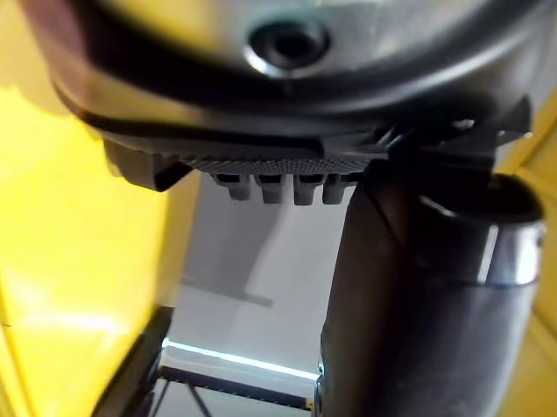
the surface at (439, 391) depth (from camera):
5.7 cm
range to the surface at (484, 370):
5.4 cm
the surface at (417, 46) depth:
4.5 cm
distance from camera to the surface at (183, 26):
4.6 cm
